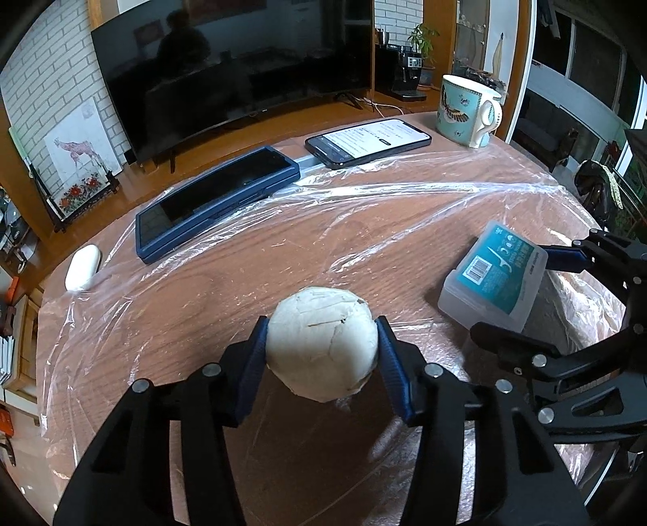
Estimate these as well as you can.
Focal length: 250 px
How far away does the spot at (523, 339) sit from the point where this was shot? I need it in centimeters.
8.3 cm
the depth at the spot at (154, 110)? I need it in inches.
26.8 in
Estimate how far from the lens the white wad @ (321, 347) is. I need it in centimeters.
9.5 cm
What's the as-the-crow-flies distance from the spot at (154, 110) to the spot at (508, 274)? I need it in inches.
44.9 in
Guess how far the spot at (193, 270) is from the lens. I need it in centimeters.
16.4 cm
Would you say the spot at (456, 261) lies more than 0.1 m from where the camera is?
yes
